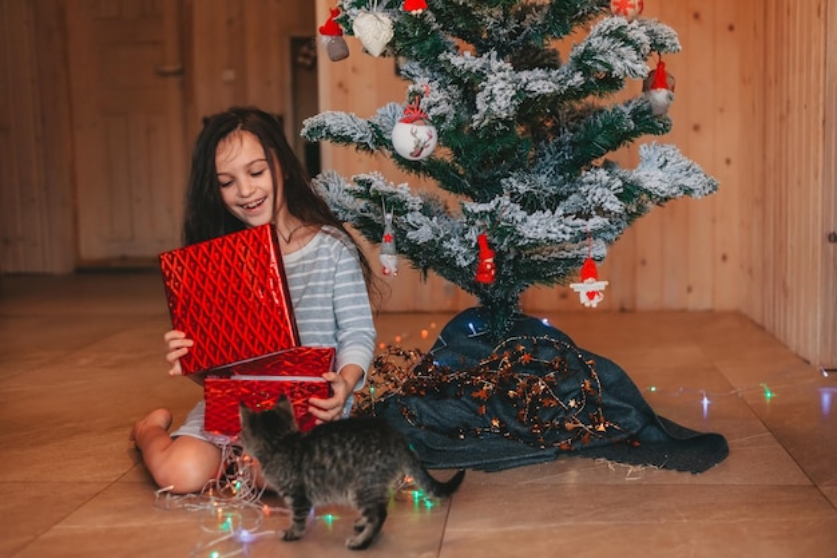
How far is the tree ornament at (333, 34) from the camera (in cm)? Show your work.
Endpoints: (330, 9), (342, 60)
True size ≈ 11.9 cm
Size in pixels = √((342 - 330)² + (60 - 9)²) = 52 px
Focal length ≈ 1070 px
Distance from the camera = focal length × true size / size in pixels = 1070 × 11.9 / 52 = 244.9 cm
